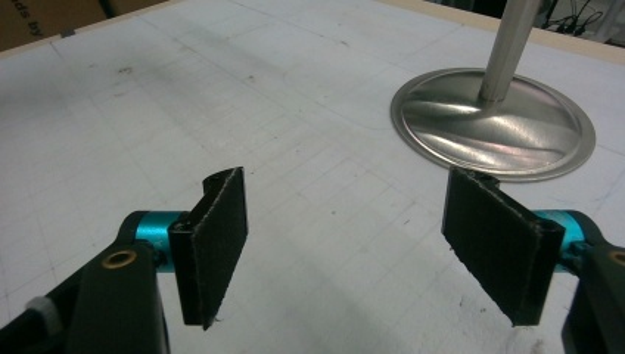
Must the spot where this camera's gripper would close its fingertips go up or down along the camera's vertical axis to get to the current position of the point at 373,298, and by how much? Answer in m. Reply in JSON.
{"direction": "down", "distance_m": 0.056}

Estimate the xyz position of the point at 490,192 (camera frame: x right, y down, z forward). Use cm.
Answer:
(4.6, 0.4, 8.3)

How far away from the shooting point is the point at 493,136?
0.231 metres

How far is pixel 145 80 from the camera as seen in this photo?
346mm

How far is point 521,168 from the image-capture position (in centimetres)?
21.0

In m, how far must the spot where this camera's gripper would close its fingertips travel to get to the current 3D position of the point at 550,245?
0.062

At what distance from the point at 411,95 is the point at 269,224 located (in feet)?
0.564

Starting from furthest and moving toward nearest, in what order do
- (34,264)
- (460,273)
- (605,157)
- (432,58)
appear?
(432,58) > (605,157) > (34,264) > (460,273)

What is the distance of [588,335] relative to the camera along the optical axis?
0.060 metres

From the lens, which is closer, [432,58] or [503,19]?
[503,19]

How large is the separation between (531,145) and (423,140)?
0.072 metres

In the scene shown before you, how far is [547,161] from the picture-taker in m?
0.212

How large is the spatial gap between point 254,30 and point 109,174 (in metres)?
0.268

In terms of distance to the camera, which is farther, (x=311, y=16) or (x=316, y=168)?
(x=311, y=16)

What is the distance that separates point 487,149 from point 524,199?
4.3 cm

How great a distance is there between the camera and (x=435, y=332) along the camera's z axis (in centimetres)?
15.1

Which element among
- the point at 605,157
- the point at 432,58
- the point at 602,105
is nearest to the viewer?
the point at 605,157

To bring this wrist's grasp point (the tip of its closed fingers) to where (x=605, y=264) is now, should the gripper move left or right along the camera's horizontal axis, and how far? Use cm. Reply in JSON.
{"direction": "right", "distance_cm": 4.6}

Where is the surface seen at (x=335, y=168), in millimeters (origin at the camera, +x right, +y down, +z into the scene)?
(17, -5, 230)

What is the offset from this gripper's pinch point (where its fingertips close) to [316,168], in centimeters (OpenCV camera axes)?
(-0.6, -1.2, 12.0)

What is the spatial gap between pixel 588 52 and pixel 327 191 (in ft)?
1.034

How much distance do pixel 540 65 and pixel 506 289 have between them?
315 millimetres

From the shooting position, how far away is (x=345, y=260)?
18.0cm

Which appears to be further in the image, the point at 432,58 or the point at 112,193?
the point at 432,58

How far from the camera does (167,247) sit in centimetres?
7.3

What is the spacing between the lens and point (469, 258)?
92 millimetres

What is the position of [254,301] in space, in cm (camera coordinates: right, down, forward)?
(-3.0, 6.6, 16.8)
